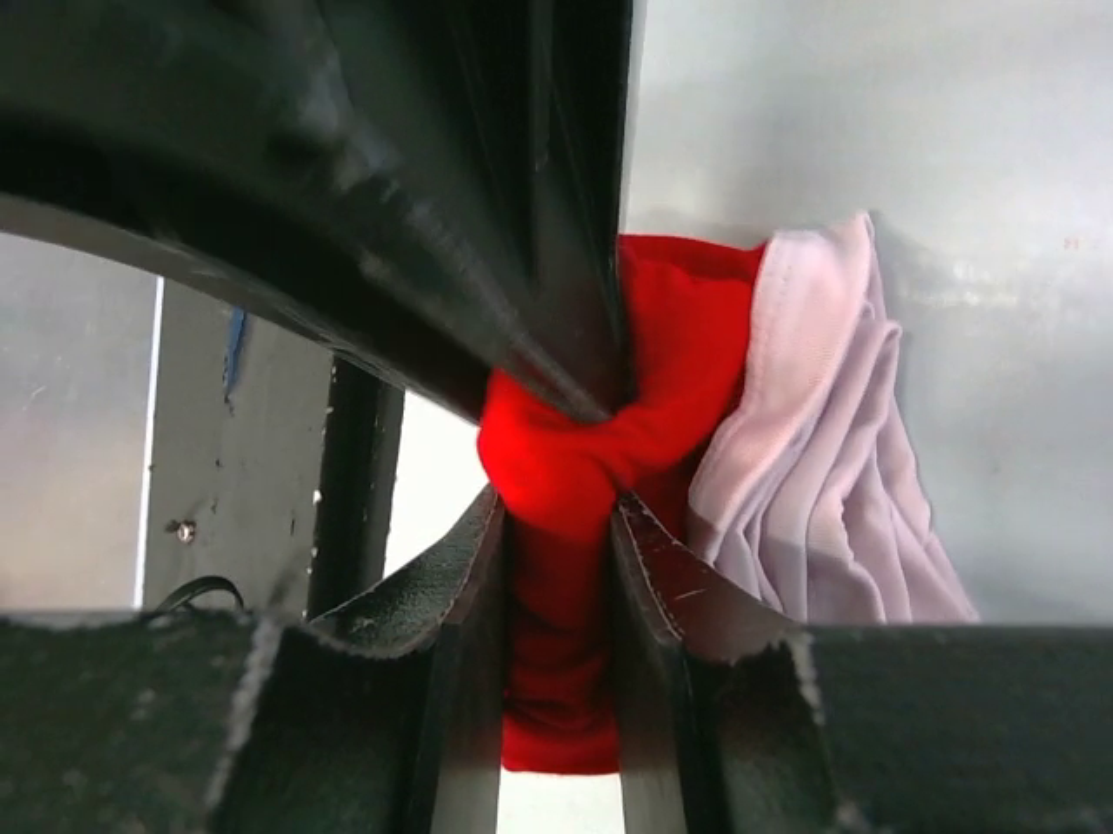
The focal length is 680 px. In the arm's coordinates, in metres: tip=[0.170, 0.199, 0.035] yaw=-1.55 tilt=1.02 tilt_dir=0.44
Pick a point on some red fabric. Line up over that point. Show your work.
Red fabric: at (559, 469)
Going straight down, the gripper lands at: (620, 488)
Offset right in the picture ≈ 0.017 m, after correcting for the viewing angle (in raw pixels, the point is left of the landing spot)
Offset up in the picture ≈ 0.009 m
Picture right, in the arm's axes = (cos(yaw), sin(yaw)) = (cos(-1.55), sin(-1.55)) = (0.021, -1.000)
Picture up, in the arm's axes = (-sin(yaw), cos(yaw)) = (1.000, 0.021)
Move = offset right × picture right + offset up × picture up = 0.017 × (0.021, -1.000) + 0.009 × (1.000, 0.021) = (0.009, -0.017) m
New position = tip + move = (0.170, 0.199) + (0.009, -0.017) = (0.179, 0.182) m
Length of the move = √(0.009² + (-0.017)²) = 0.019 m
Already lined up (within 0.02 m)? 0.019 < 0.02, so yes
